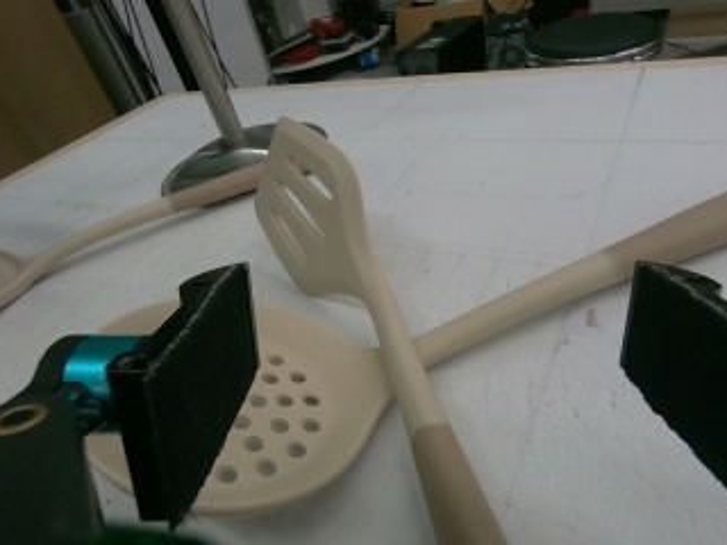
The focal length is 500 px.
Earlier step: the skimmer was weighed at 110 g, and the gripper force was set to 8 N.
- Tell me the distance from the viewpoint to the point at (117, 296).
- Around 31.2 centimetres.
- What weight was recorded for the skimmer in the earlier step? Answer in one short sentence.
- The skimmer's recorded weight was 110 g.
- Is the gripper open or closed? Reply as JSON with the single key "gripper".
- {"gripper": "open"}
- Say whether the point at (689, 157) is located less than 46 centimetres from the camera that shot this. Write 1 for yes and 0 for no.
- 1
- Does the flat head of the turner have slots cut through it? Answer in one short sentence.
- Yes, the turner's head has slots cut through it.
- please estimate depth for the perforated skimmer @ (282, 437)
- Around 17.7 centimetres.
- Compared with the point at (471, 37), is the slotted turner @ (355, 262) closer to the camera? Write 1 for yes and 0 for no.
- 1
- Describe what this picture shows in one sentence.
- Between a gripper's two black jaws, a beige slotted turner lies across a round skimmer with holes on a white tabletop, with another beige utensil and a metal stand behind them.
